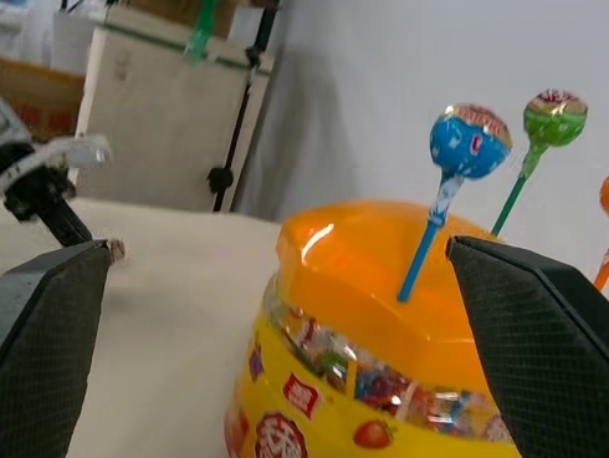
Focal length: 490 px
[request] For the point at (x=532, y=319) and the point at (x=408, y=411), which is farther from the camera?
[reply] point at (x=408, y=411)
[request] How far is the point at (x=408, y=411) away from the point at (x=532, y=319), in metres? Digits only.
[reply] 0.127
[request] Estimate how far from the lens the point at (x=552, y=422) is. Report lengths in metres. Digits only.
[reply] 0.073
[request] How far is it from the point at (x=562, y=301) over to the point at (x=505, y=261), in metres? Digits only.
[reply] 0.015
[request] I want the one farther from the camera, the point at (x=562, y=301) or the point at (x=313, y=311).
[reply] point at (x=313, y=311)
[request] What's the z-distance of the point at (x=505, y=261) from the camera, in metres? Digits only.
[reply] 0.087
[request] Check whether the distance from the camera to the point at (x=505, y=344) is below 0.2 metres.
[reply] Yes
